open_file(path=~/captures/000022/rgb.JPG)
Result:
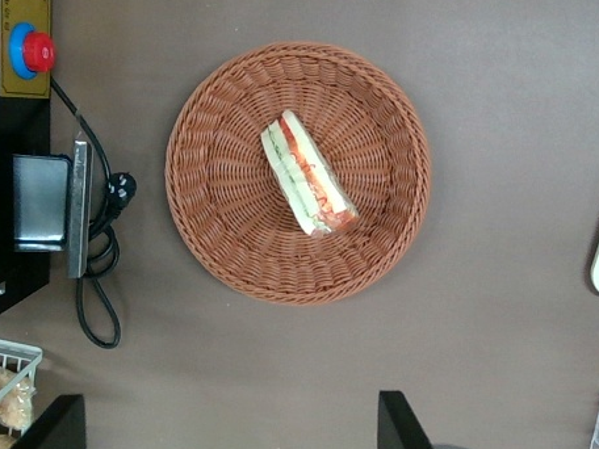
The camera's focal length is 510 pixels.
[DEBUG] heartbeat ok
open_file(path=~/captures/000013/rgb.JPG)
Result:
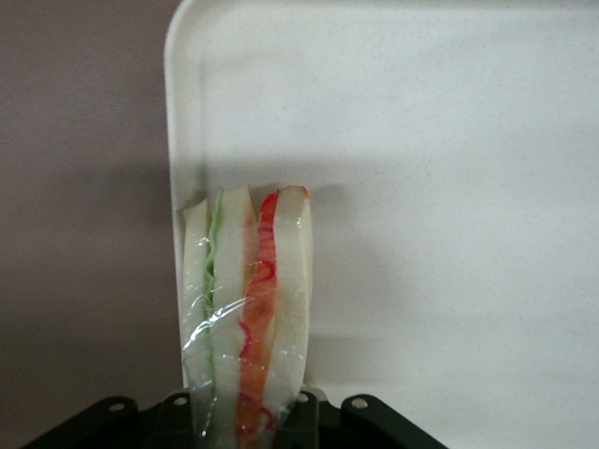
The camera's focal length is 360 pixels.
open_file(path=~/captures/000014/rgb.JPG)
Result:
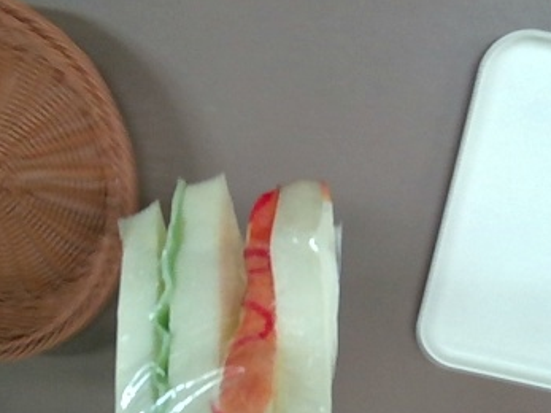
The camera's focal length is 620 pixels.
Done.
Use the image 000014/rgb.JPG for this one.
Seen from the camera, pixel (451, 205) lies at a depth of 475 millimetres.
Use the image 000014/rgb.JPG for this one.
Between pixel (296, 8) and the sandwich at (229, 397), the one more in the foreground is the sandwich at (229, 397).
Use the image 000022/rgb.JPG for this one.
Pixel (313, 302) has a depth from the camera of 589 millimetres.
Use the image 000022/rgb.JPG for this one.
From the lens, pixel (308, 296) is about 587 millimetres away.
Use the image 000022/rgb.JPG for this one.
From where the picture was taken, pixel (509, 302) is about 640 millimetres away.
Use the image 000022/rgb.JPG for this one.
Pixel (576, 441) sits 677 millimetres from the camera.
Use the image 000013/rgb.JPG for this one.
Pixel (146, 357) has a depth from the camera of 203 millimetres.
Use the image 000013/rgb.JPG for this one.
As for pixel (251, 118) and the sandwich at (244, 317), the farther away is pixel (251, 118).
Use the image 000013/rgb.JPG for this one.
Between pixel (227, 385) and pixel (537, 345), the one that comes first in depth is pixel (227, 385).
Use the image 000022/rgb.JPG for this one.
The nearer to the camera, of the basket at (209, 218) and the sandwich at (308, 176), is the sandwich.
